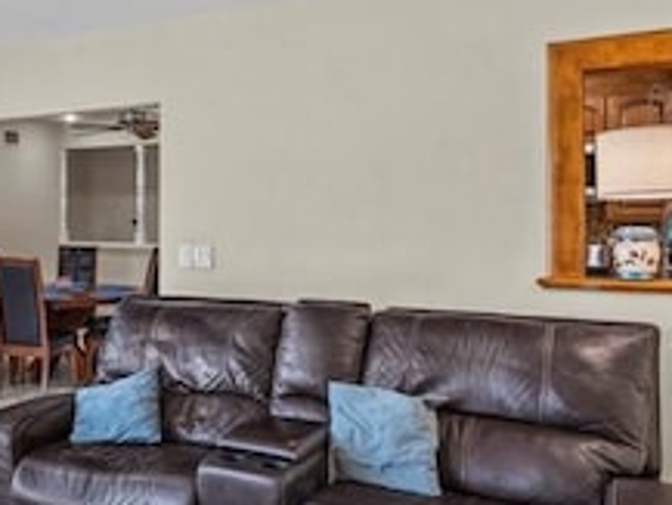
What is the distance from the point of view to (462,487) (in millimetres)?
2893

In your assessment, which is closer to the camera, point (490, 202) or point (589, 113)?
point (490, 202)

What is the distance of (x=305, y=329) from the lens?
3281 mm

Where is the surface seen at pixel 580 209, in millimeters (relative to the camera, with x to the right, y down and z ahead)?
(909, -191, 3674)

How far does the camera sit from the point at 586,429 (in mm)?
2962

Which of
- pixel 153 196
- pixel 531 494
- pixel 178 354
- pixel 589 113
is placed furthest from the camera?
pixel 153 196

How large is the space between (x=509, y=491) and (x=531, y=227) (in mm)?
1218

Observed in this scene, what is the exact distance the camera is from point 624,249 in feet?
12.0

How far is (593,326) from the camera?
310 cm

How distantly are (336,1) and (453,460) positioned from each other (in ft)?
7.05

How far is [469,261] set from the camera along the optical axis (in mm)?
3763

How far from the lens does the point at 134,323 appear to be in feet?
11.5

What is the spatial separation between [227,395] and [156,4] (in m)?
1.96

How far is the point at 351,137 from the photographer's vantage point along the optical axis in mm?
3901

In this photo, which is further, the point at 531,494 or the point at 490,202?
the point at 490,202

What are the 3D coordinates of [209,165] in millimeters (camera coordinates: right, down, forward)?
(-677, -458, 4138)

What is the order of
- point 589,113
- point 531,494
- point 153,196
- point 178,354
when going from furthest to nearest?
point 153,196 > point 589,113 > point 178,354 > point 531,494

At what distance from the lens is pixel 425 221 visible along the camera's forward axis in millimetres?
3805

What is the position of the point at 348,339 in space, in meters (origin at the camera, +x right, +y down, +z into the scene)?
(0.01, 0.33, 3.24)

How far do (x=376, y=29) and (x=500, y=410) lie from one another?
1797mm

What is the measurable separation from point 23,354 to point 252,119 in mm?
2778

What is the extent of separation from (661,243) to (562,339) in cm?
91
